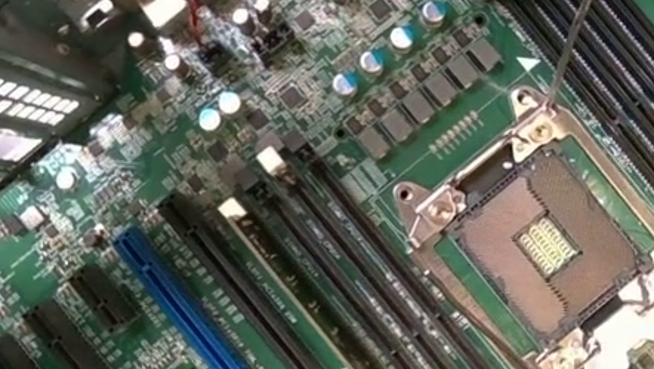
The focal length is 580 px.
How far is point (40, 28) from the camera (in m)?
0.182
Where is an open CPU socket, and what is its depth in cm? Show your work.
Pixel: (549, 245)
Opposite edges: (465, 316), (629, 182)
Span in the image = sqrt((629 - 465)^2 + (316 - 182)^2) = 212 px
Real span ≈ 7.8 cm
Depth = focal length * real span / span in the image = 580 * 7.8 / 212 = 21.3 cm
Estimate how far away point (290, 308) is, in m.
0.214
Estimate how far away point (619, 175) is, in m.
0.215
